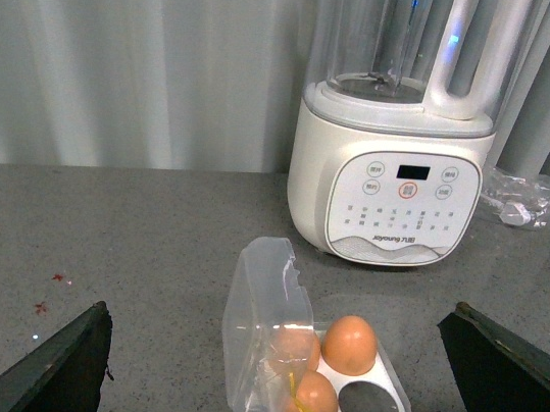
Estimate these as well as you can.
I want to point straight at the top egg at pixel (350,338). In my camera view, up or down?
down
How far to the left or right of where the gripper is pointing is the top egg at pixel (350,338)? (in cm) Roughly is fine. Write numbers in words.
right by eight centimetres
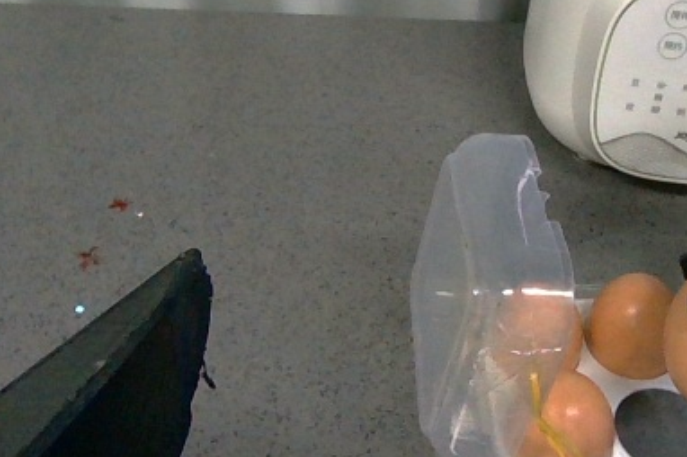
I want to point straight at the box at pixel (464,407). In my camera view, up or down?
down
